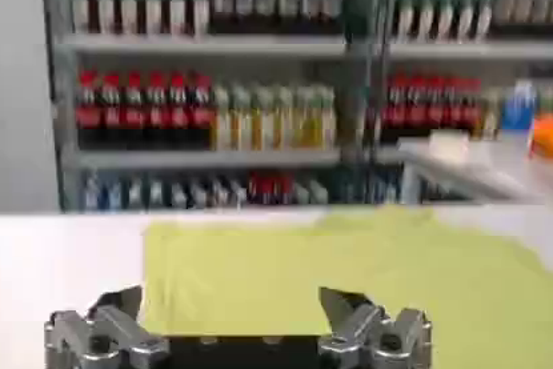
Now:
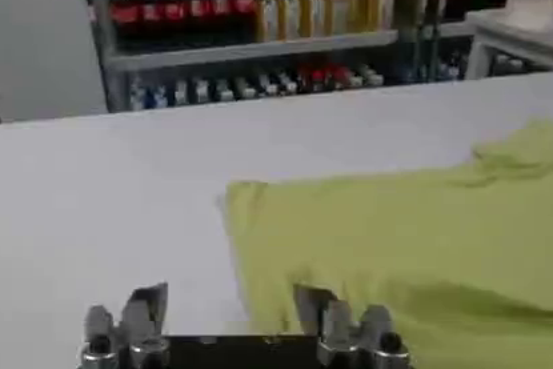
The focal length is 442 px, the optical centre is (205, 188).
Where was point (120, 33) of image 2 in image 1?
[82, 133]
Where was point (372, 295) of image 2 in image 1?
out of view
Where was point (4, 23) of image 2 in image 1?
out of view
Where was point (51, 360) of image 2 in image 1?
out of view
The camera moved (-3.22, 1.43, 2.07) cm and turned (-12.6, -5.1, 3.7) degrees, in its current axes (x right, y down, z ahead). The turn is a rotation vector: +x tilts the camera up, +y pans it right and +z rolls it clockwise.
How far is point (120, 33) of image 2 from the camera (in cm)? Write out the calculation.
Match in image 1: (82, 133)
Lens distortion: small
Without the rotation = (82, 133) rotated by (12.6, 5.1, -3.7) degrees = (112, 39)
Parallax in x = 112 - 120 = -8 px, too small to triangulate
Estimated depth ≈ 134.4 cm
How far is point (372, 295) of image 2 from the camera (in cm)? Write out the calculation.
Match in image 1: out of view, so can't triangulate
Estimated depth ≈ 31.1 cm
